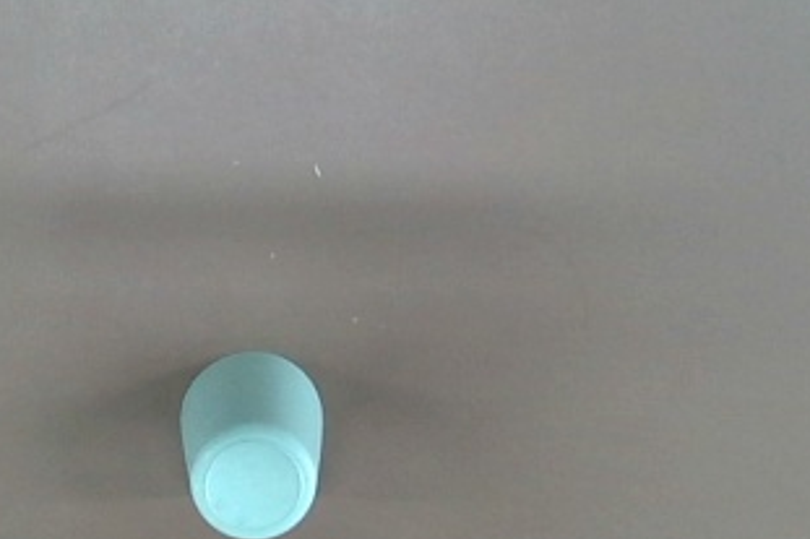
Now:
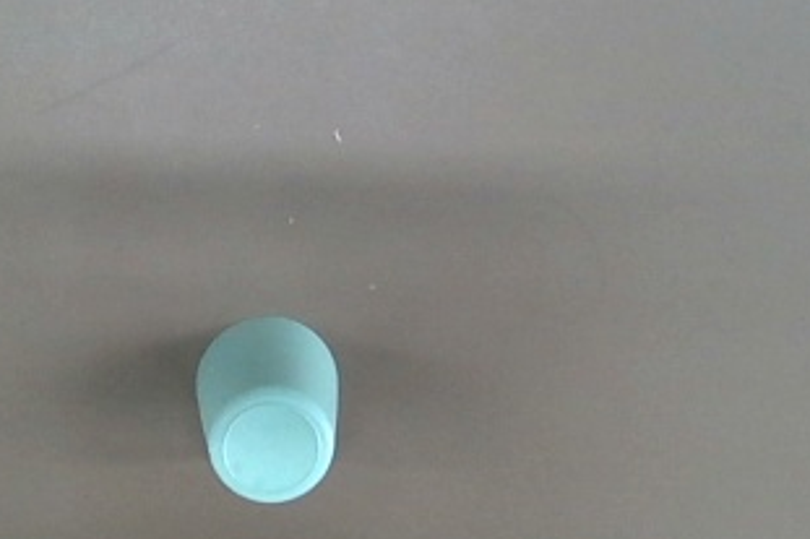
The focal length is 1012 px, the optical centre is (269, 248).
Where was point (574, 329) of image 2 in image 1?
[558, 358]
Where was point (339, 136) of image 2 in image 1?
[319, 170]
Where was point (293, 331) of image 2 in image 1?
[275, 367]
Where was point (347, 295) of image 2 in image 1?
[330, 328]
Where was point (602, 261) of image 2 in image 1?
[585, 290]
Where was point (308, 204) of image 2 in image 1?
[290, 238]
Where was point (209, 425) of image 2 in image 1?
[192, 463]
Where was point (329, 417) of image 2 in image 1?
[312, 453]
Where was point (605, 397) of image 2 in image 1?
[591, 425]
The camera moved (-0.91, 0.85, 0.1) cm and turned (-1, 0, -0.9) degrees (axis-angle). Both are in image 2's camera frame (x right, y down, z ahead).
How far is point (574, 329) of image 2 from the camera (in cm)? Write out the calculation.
Match in image 1: (558, 358)
Lens distortion: small
With the camera's turn undone = (558, 358) rotated by (1, 0, 0.9) degrees = (556, 345)
Parallax in x = 556 - 574 = -18 px
Pixels from centre = 556 - 269 = 287 px
Depth = (focal length * move right - pixels from centre * move ahead) / parallax = (1012 * (-0.91) - 287 * 0.1) / (-18) = (-920.92 - 28.7) / (-18) = -949.62 / (-18) = 52.8 cm
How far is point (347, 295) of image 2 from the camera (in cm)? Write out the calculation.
Match in image 1: (330, 328)
Lens distortion: small
With the camera's turn undone = (330, 328) rotated by (1, 0, 0.9) degrees = (329, 311)
Parallax in x = 329 - 347 = -18 px
Pixels from centre = 329 - 269 = 60 px
Depth = (focal length * move right - pixels from centre * move ahead) / parallax = (1012 * (-0.91) - 60 * 0.1) / (-18) = (-920.92 - 6) / (-18) = -926.92 / (-18) = 51.5 cm
